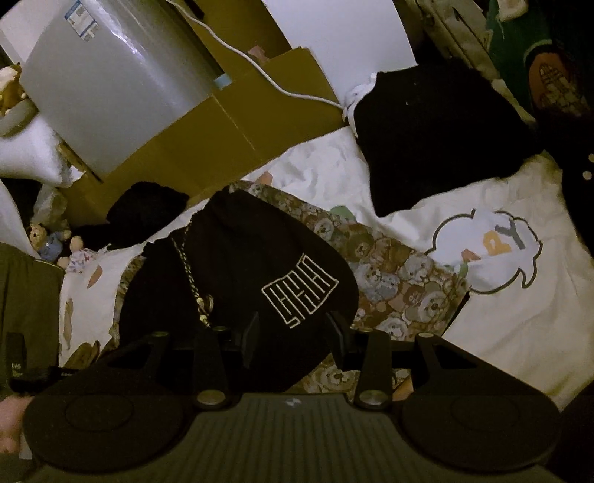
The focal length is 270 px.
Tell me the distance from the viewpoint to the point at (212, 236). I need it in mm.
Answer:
approximately 490 millimeters
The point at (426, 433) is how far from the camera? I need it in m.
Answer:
approximately 0.041 meters
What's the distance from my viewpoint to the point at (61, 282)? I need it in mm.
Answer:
approximately 674 millimeters
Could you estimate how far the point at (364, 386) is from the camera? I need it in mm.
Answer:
approximately 60 millimeters
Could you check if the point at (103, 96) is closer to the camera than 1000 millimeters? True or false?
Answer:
true
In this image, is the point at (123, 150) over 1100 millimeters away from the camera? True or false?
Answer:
false
